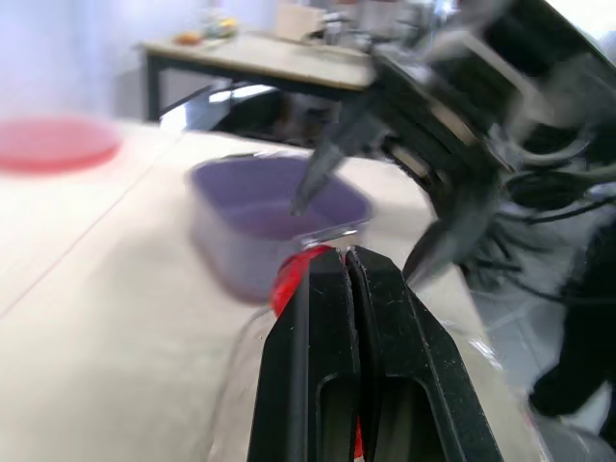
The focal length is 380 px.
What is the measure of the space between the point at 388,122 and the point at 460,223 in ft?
0.174

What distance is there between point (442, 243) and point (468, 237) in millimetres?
11

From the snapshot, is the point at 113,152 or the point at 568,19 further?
the point at 113,152

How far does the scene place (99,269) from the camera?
0.334m

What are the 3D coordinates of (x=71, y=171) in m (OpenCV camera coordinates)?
(-0.304, -0.079, 0.477)

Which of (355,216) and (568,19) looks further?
(355,216)

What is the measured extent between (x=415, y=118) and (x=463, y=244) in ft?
0.182

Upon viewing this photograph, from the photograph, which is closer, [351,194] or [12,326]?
[12,326]

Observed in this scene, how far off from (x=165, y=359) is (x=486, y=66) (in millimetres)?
259

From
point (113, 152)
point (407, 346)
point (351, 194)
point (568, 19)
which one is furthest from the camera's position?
point (113, 152)

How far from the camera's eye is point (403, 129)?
16.3 centimetres

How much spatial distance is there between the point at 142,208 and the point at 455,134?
37.0cm

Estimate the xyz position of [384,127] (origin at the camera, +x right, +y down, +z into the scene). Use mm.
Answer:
(32, -46, 166)

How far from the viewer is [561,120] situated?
0.521 ft

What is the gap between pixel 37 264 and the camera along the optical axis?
0.329 m

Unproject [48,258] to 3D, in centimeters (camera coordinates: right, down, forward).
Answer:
(-23.6, 2.2, 33.8)

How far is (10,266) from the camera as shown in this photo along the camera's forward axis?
0.322 m

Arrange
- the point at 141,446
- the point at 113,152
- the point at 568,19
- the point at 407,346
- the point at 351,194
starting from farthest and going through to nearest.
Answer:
the point at 113,152
the point at 351,194
the point at 141,446
the point at 568,19
the point at 407,346

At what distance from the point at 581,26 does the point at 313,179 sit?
11.1 cm

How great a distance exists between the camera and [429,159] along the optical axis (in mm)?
164

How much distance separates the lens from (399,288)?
71 millimetres

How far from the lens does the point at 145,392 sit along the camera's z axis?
0.243 metres

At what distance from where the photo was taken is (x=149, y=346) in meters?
0.275
